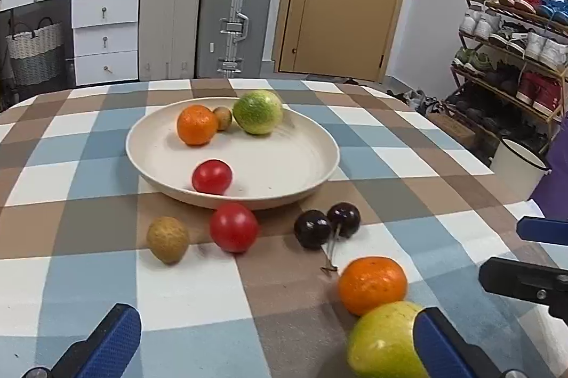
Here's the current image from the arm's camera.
### Looking from the camera, where would a wedge on the yellow-green fruit near 384,347 stop it from drifting sideways into the green fruit near 257,113, right or left?
[A] right [B] left
B

### If the yellow-green fruit near 384,347 and the brown longan were swept rightward together in the camera's view, which of the yellow-green fruit near 384,347 or the brown longan would be at the back, liable to be bumped from behind?
[A] the brown longan [B] the yellow-green fruit
A

### If objects were handed over in order from the top of the image to the bottom, which of the green fruit near 257,113 or the yellow-green fruit near 384,347 would be handed over first?
[A] the green fruit [B] the yellow-green fruit
A

### To put the brown longan at the image centre by sliding the object itself, should it move right or left?
[A] right [B] left
A

